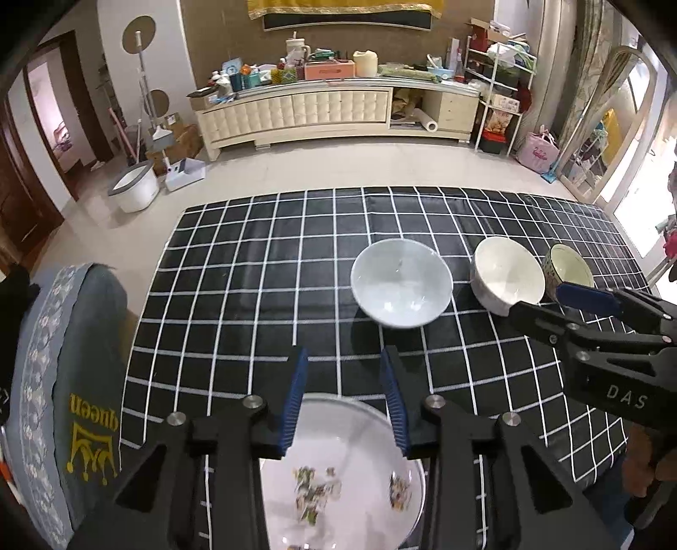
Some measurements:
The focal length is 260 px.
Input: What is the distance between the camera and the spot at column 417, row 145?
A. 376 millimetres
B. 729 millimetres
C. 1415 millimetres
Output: C. 1415 millimetres
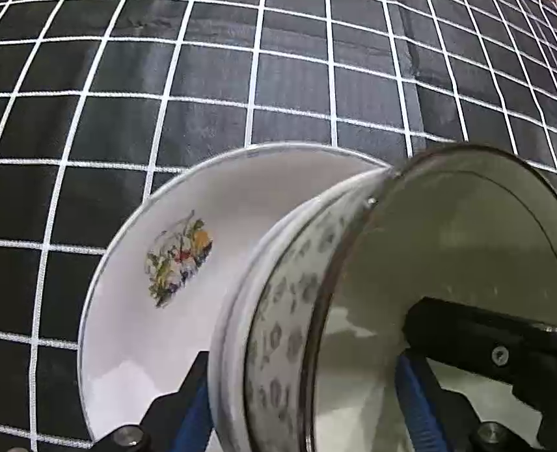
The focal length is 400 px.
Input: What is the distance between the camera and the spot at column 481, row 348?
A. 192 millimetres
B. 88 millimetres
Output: B. 88 millimetres
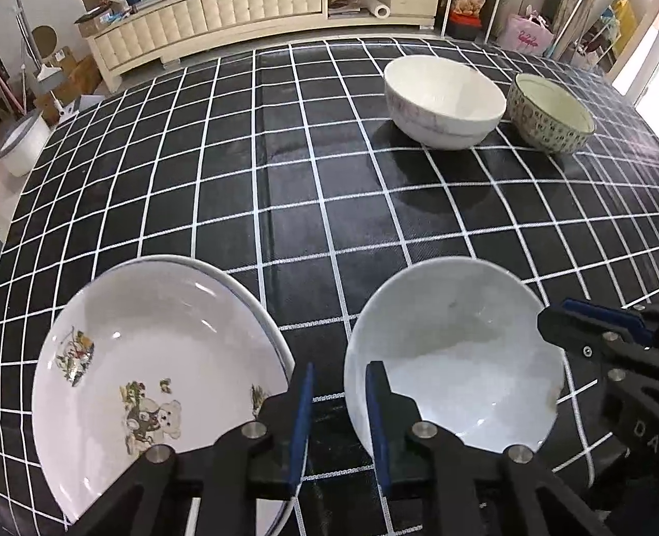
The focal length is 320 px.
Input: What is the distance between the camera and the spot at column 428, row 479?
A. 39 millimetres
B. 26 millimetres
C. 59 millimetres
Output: C. 59 millimetres
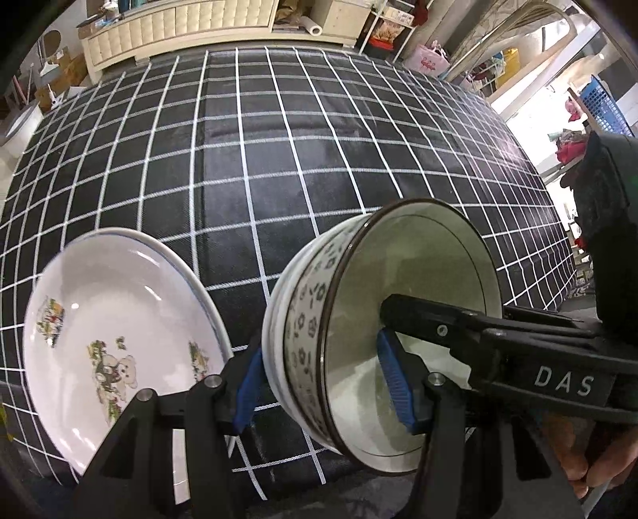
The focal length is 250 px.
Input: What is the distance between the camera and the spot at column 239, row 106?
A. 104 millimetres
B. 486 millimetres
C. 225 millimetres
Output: C. 225 millimetres
